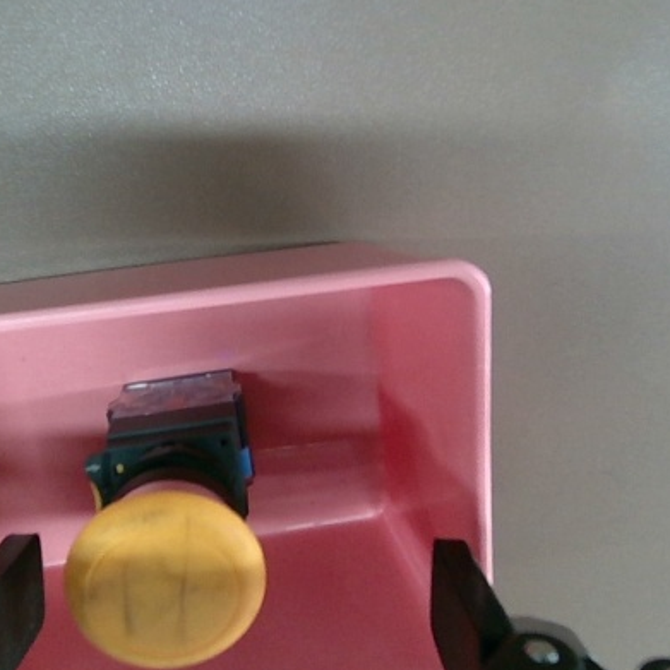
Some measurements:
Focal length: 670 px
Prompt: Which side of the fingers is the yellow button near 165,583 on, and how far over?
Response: left by 1.2 cm

